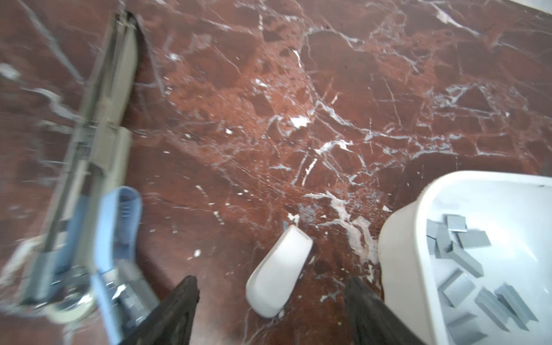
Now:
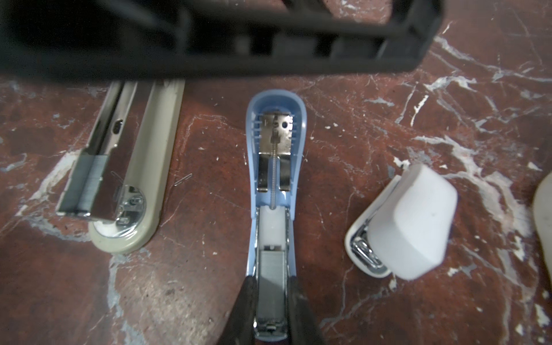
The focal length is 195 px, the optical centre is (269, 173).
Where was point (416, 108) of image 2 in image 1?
[307, 170]
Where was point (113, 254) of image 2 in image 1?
[66, 324]
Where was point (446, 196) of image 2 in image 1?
[299, 253]
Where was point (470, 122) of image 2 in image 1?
[345, 177]
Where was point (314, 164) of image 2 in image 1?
[228, 225]
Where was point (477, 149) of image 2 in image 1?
[348, 199]
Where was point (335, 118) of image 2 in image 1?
[245, 185]
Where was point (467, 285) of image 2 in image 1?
[332, 307]
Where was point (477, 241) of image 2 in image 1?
[342, 272]
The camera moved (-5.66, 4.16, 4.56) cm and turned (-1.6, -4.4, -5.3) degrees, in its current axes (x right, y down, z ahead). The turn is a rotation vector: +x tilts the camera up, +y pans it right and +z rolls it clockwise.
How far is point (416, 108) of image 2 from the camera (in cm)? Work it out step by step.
In image 1: (307, 170)
Lens distortion: small
Corrected for the turn = (307, 170) rotated by (1.6, 4.4, 5.3) degrees = (323, 169)
Disparity in x = 323 − 416 = -93 px
Pixels from centre = 323 − 269 = 54 px
Depth = (focal length × move right − pixels from centre × move ahead) ÷ disparity = (195 × (-5.66) − 54 × 4.56) ÷ (-93) = (-1103.7 − 246.24) ÷ (-93) = -1349.94 ÷ (-93) = 14.5 cm
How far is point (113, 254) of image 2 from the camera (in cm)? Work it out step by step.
In image 1: (66, 324)
Lens distortion: small, but non-square pixels can throw off triangulation
Depth ≈ 11.1 cm
